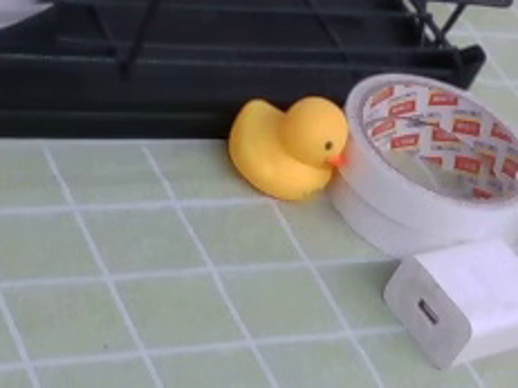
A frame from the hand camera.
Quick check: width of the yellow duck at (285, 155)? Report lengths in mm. I'd say 50 millimetres.
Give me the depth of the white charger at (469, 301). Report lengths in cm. 54.8 centimetres.
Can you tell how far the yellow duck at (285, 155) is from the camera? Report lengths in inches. The depth is 23.2 inches.
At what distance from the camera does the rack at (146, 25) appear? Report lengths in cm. Its depth is about 56.8 centimetres.
